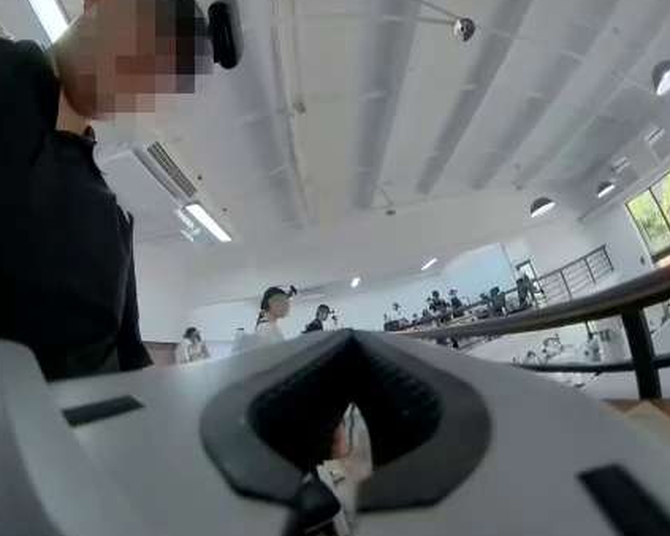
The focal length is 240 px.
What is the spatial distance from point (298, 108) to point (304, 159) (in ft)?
3.757

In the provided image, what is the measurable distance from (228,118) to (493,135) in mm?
4786

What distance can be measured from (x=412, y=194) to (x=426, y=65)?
3.360 meters

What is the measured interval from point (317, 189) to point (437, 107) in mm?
2642

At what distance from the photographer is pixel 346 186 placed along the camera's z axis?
4528 millimetres

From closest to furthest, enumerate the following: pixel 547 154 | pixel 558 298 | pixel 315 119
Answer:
pixel 315 119, pixel 547 154, pixel 558 298

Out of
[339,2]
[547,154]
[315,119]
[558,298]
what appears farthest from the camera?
[558,298]

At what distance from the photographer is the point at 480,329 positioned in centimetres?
117.9

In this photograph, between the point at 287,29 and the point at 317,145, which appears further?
the point at 317,145

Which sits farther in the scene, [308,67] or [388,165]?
[388,165]

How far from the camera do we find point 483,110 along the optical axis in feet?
10.046

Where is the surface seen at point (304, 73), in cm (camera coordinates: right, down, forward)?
(-41.1, -218.7, 218.3)

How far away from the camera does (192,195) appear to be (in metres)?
2.682

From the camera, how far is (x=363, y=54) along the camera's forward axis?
81.32 inches

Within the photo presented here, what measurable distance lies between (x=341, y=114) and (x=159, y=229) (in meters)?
3.930

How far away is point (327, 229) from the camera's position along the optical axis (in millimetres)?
5420

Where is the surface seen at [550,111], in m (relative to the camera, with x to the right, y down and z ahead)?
(4.234, -2.873, 2.914)

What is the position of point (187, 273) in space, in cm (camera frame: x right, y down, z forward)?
(-336.4, 23.3, 521.1)

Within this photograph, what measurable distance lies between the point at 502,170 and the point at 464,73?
124.92 inches

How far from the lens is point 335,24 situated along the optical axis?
66.03 inches

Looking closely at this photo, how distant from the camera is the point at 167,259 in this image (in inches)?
184.86

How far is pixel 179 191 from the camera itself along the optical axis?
2507mm
